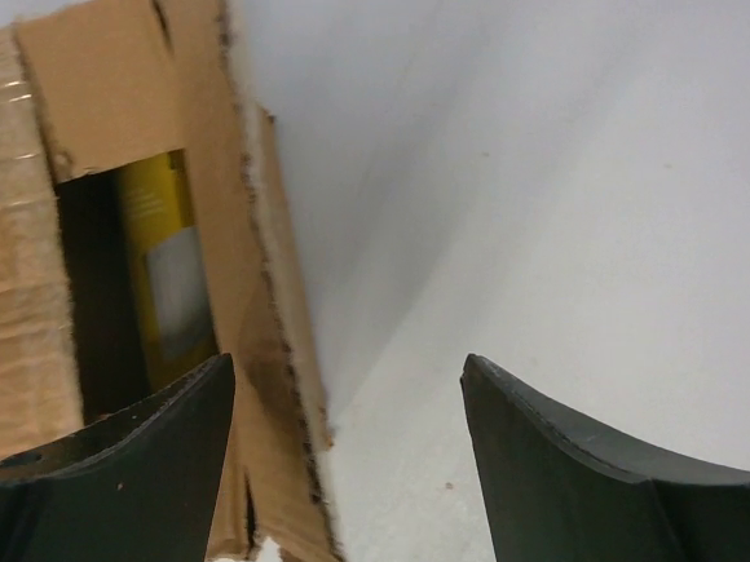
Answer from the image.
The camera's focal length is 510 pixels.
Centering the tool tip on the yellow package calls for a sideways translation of eleven centimetres to the left.
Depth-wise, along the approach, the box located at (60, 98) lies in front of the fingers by nine centimetres.
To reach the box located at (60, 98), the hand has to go left.
